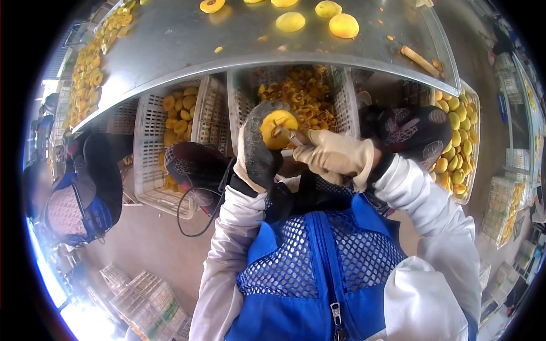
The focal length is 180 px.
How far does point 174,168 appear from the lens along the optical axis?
0.36 metres

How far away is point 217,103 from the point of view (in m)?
0.59

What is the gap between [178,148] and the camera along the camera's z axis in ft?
1.22

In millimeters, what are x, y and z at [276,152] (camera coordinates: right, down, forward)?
(-23, -41, 305)

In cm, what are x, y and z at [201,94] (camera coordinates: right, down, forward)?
(-27.8, -25.7, 45.6)

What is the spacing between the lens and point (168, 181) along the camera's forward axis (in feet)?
2.19

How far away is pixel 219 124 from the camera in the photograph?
2.117 feet

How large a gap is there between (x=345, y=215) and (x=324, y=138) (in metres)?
0.11

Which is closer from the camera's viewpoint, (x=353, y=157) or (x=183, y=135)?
(x=353, y=157)

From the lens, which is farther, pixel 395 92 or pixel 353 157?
pixel 395 92

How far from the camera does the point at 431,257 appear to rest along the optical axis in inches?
6.77

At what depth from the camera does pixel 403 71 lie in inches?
9.62

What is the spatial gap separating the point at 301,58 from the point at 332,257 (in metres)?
0.31

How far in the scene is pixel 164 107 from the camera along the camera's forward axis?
24.47 inches

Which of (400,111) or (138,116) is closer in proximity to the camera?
(400,111)

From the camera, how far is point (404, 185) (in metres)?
0.21

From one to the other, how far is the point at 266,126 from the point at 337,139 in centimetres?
11.5

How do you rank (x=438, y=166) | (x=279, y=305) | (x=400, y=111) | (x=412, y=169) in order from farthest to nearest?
(x=438, y=166)
(x=400, y=111)
(x=412, y=169)
(x=279, y=305)

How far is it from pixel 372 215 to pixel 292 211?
0.13 metres

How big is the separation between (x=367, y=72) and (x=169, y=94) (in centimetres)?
83.0

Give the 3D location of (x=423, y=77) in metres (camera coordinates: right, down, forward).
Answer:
(0.287, -0.211, 0.243)

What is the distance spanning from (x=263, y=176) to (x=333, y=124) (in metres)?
0.46

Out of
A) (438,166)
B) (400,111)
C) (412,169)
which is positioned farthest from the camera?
(438,166)
